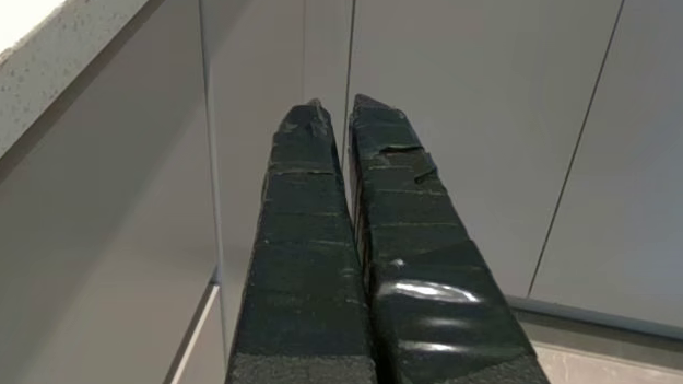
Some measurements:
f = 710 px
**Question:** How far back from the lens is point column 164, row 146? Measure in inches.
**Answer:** 19.8 inches

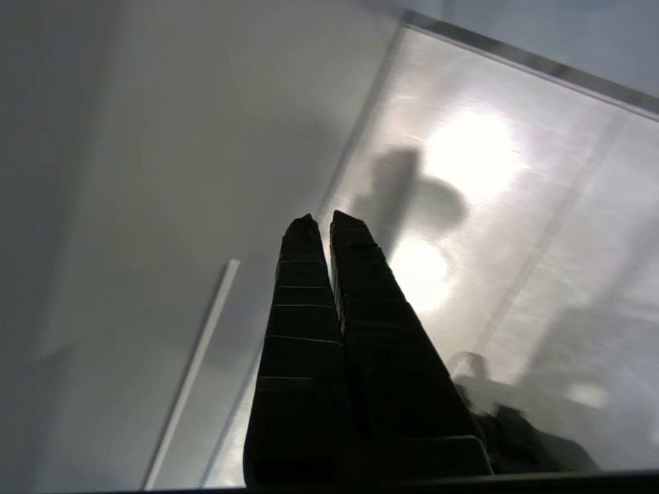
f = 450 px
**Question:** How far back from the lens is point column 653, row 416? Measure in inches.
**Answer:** 33.3 inches

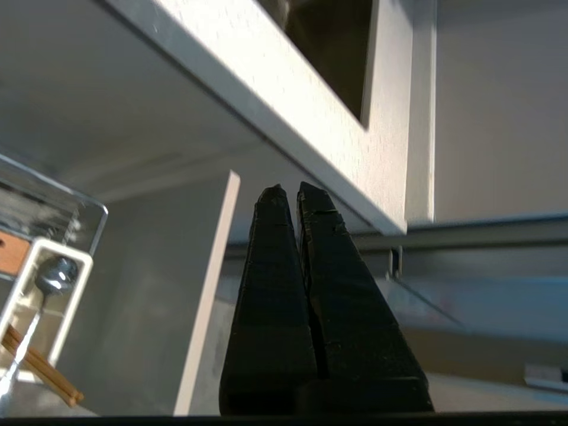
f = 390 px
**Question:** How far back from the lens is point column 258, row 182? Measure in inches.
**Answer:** 26.3 inches

